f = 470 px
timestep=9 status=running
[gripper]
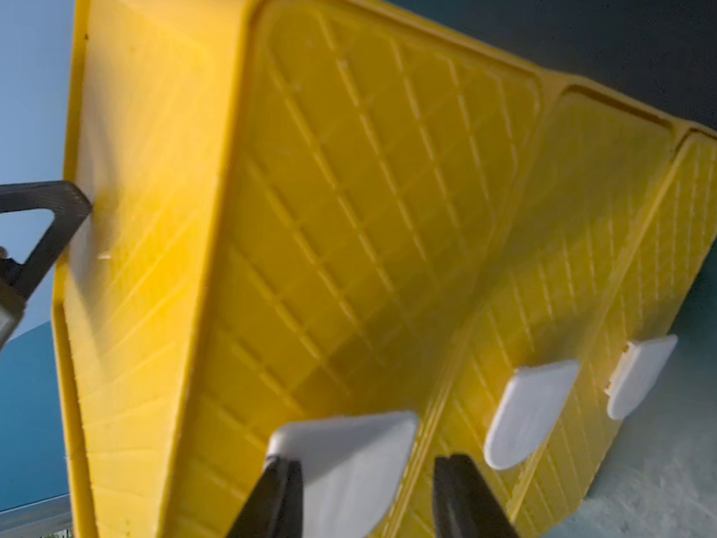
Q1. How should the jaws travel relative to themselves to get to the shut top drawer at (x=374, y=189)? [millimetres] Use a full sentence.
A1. To land the fingertips on the shut top drawer at (x=374, y=189), translate the gripper 1 millimetre to the left, 55 millimetres up and 18 millimetres forward.

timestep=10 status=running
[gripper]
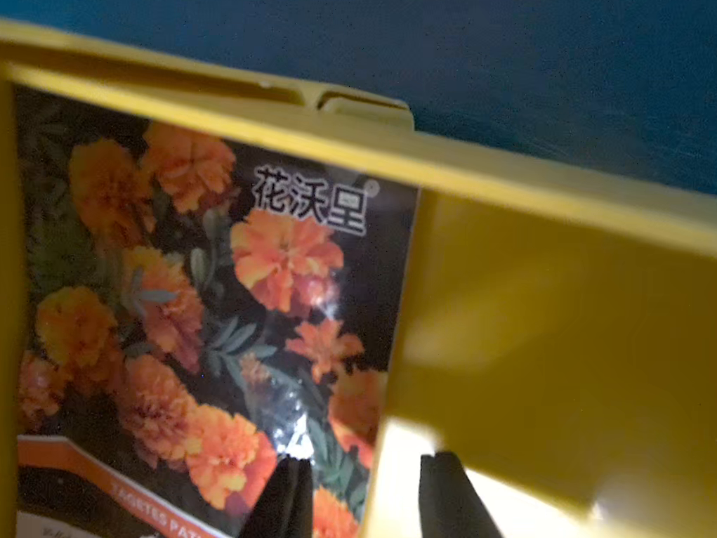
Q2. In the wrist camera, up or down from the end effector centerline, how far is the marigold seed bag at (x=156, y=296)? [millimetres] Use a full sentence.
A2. The up/down offset of the marigold seed bag at (x=156, y=296) from the tool axis, in the gripper's own frame, is 22 millimetres up.

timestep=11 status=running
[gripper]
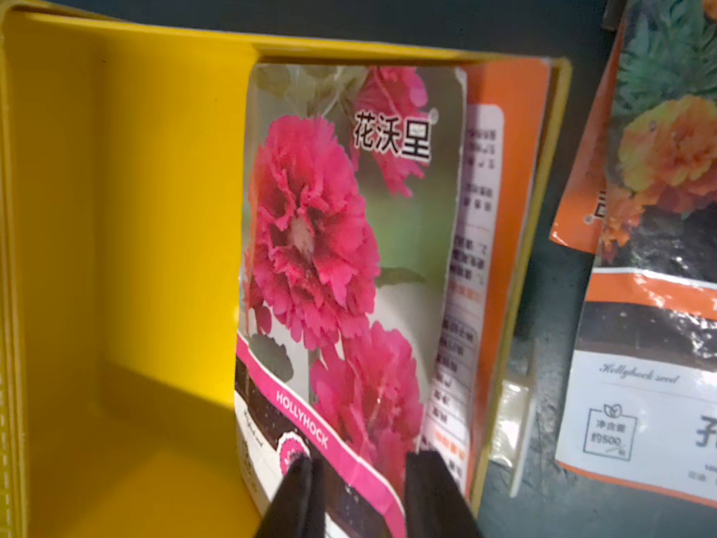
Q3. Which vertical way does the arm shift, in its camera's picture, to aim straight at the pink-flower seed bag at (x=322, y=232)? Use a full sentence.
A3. From the wrist cam's viewpoint, getting the tool on the pink-flower seed bag at (x=322, y=232) means going up.

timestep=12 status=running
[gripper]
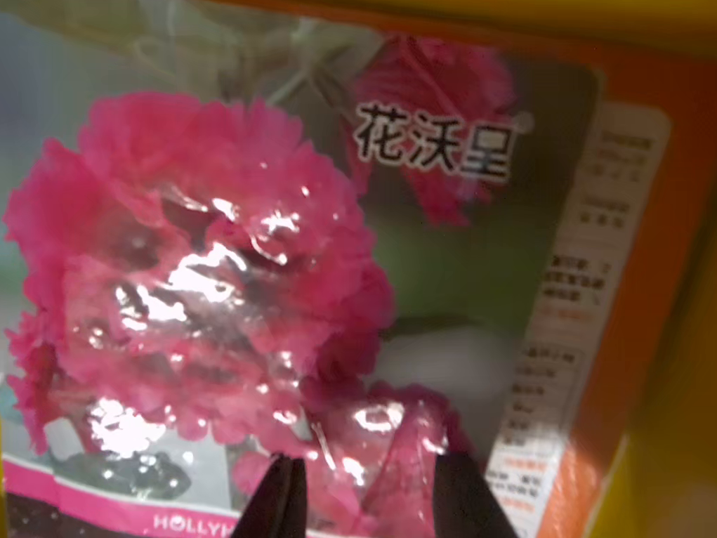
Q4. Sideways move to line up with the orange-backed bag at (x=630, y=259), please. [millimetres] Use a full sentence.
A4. Laterally, the orange-backed bag at (x=630, y=259) lies away from the gripper tips by 47 millimetres to the right.

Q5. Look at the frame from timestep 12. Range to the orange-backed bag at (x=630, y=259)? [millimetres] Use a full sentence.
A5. The orange-backed bag at (x=630, y=259) has a depth from the camera of 89 millimetres.

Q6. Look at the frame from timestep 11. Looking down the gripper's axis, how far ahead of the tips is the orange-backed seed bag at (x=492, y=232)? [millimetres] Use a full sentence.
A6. Ignoring sideways offset, the orange-backed seed bag at (x=492, y=232) is ahead of the fingertips along the approach axis by 23 millimetres.

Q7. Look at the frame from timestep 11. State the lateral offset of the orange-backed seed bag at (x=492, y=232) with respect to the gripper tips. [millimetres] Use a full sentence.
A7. Centering the tool tip on the orange-backed seed bag at (x=492, y=232) calls for a sideways translation of 23 millimetres to the right.

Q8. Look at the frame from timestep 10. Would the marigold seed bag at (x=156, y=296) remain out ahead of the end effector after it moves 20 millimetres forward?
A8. yes

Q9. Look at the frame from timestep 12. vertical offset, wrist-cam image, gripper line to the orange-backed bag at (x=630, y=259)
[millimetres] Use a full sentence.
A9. To bring the jaws onto the orange-backed bag at (x=630, y=259) vertically in the wrist view, the gripper should travel 43 millimetres up.

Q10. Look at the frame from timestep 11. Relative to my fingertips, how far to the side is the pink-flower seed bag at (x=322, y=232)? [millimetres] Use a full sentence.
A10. The left/right displacement of the pink-flower seed bag at (x=322, y=232) relative to the tool tip is 14 millimetres to the left.

